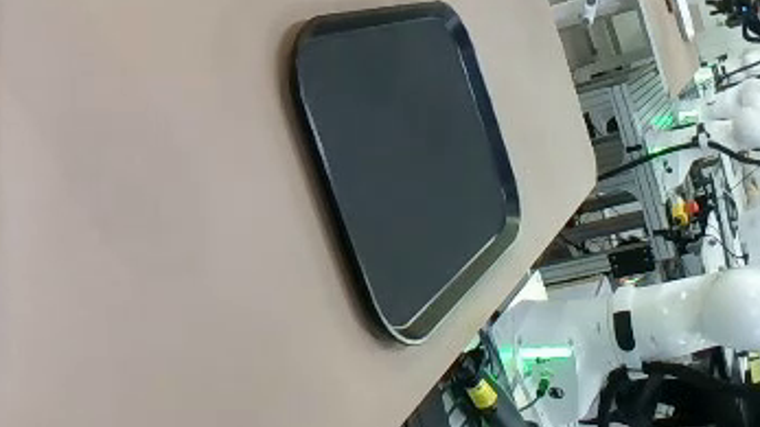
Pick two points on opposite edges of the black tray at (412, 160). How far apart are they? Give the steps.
True size ≈ 26.1 cm
Edge pixels: (364, 12), (457, 302)
Size in the image = √((457 - 364)² + (302 - 12)²) = 305 px
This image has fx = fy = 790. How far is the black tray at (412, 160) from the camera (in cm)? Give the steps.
Distance from the camera = focal length · true size / size in the image = 790 · 26.1 / 305 = 67.6 cm
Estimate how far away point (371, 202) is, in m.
0.609
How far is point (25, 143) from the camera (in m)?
0.334
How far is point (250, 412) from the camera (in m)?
0.438
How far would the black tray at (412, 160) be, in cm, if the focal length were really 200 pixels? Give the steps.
Distance from the camera = focal length · true size / size in the image = 200 · 26.1 / 305 = 17.1 cm
